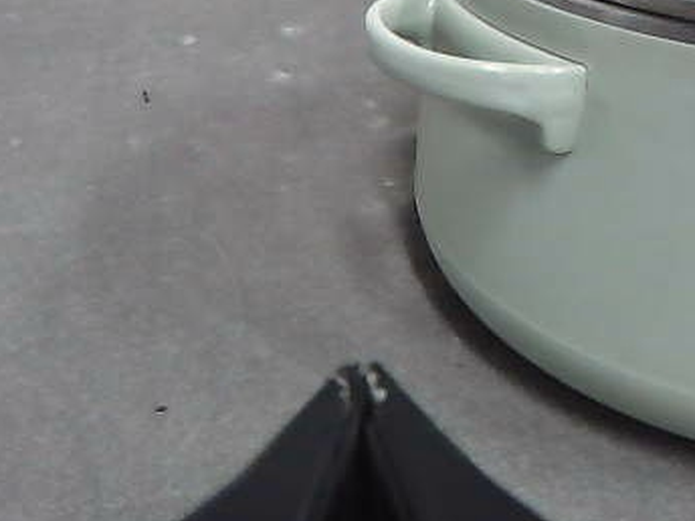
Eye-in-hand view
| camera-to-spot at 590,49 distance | 0.224 m |
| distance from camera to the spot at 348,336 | 0.333 m |
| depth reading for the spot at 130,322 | 0.341 m |
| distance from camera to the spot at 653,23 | 0.212 m |
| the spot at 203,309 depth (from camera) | 0.347 m |
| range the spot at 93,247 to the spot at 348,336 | 0.120 m |
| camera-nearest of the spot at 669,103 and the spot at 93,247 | The spot at 669,103 |
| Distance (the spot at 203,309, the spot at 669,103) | 0.193 m |
